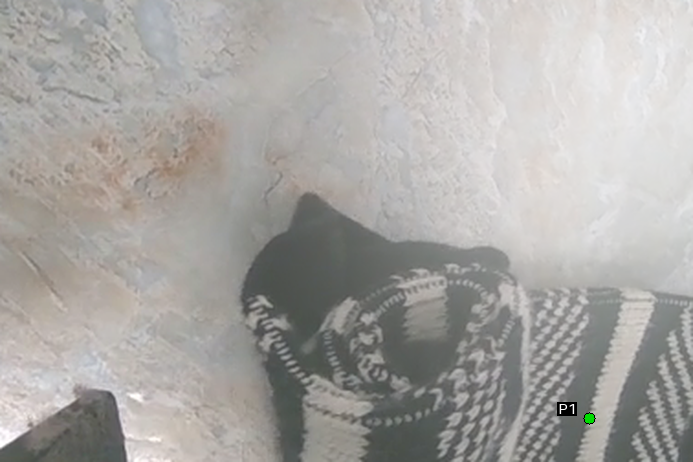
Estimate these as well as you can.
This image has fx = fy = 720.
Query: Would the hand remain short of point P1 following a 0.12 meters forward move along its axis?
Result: No
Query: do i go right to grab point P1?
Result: Yes
